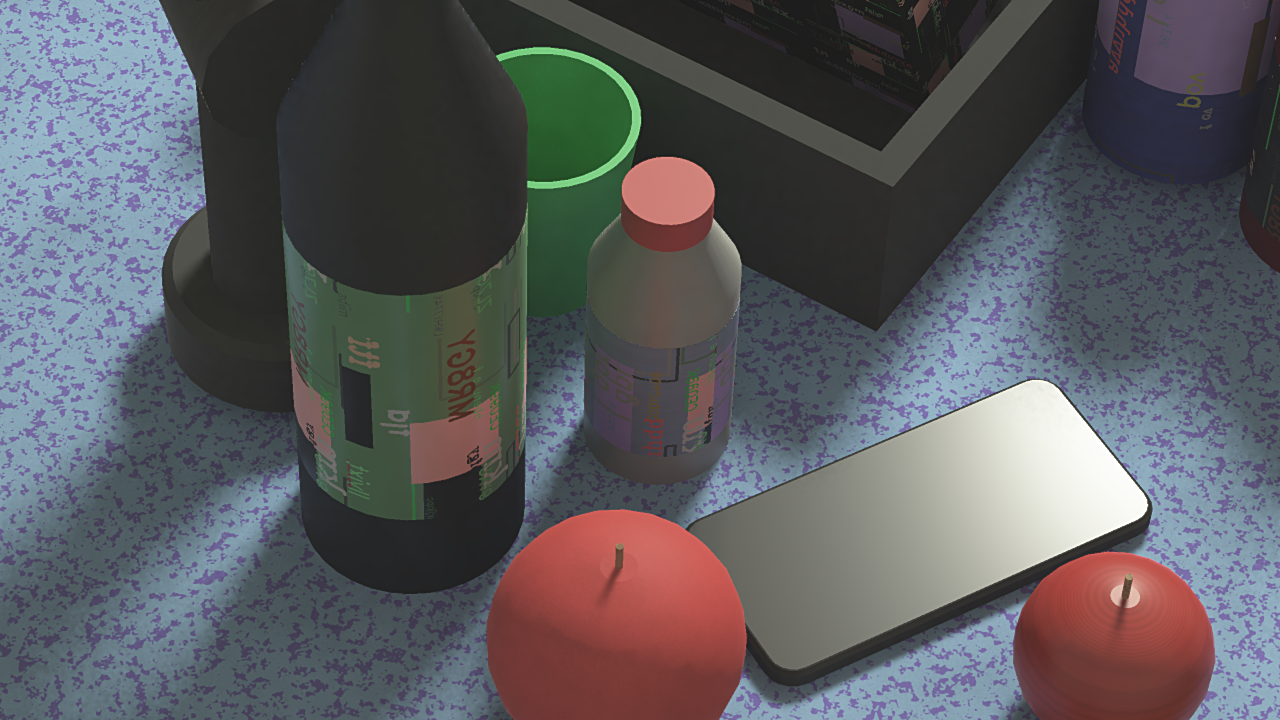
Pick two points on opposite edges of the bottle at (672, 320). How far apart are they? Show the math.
True size ≈ 5.0 cm
Edge pixels: (586, 318), (737, 323)
Apparent size = √((737 − 586)² + (323 − 318)²) = 151 px
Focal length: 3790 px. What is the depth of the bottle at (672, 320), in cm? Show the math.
Depth = focal length × true size ÷ apparent size = 3790 × 5.0 ÷ 151 = 125.5 cm
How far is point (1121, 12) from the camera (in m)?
1.34
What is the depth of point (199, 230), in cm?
132.0
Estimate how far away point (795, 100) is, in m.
1.41
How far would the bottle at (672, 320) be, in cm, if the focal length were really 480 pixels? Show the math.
Depth = focal length × true size ÷ apparent size = 480 × 5.0 ÷ 151 = 15.9 cm
